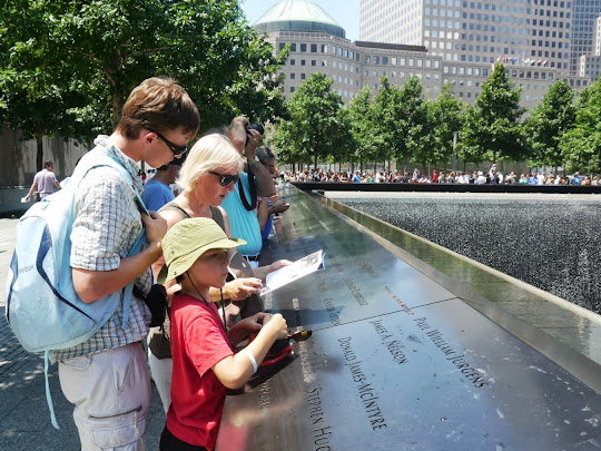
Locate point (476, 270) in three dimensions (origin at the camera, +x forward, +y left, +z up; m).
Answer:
(5.57, -1.73, -0.44)

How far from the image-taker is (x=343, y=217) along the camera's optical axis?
22.8 feet

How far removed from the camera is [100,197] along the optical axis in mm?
1804

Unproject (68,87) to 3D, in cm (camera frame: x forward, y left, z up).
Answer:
(1793, 728, 432)

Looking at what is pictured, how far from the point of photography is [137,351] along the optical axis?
6.66 ft

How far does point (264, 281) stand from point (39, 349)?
3.75ft

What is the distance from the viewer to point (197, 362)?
5.75 ft

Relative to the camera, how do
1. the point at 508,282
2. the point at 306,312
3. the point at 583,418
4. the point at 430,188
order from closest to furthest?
the point at 583,418
the point at 306,312
the point at 508,282
the point at 430,188

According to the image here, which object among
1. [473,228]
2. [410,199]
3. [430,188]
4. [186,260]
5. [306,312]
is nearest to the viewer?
[186,260]

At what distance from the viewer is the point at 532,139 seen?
178 feet

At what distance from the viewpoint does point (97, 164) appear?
6.14 ft

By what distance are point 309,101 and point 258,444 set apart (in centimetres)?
4702

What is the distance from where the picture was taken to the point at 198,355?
1757 mm

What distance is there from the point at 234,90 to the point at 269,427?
23150mm

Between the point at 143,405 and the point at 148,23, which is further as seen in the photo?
the point at 148,23

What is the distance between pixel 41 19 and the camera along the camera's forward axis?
13.1m

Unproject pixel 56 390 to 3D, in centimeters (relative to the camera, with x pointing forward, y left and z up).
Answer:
(425, 184, -124)

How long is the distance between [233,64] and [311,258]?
1500 cm

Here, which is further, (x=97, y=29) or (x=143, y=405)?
(x=97, y=29)

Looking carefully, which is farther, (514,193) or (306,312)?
(514,193)

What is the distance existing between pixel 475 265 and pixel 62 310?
4.82m

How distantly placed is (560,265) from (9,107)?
64.0 ft

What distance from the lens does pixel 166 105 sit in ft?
6.50
